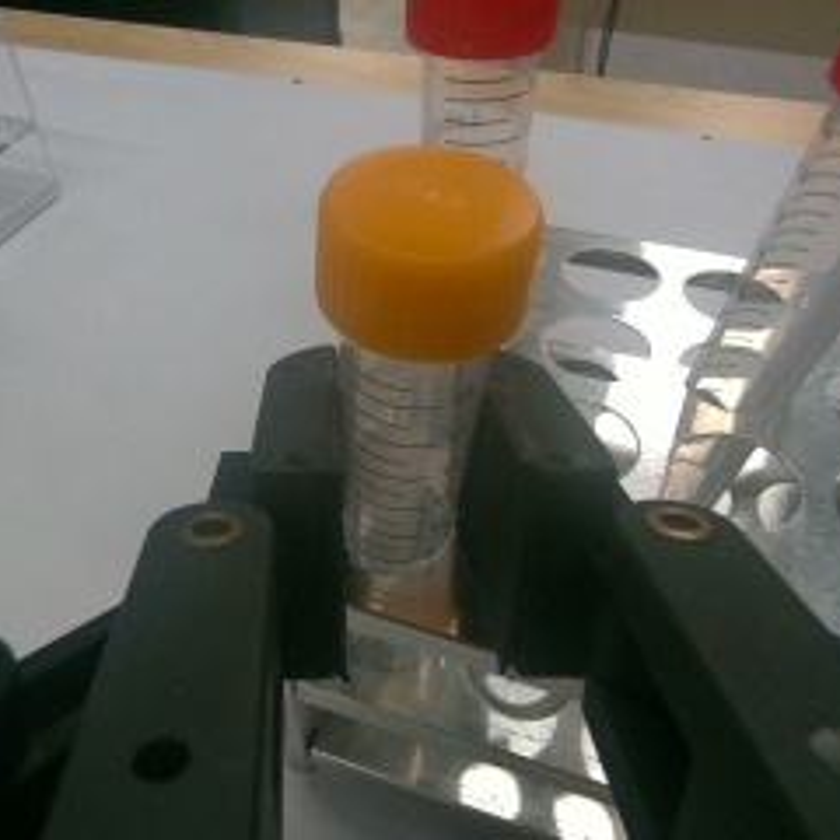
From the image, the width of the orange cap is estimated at two centimetres.
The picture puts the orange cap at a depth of six centimetres.
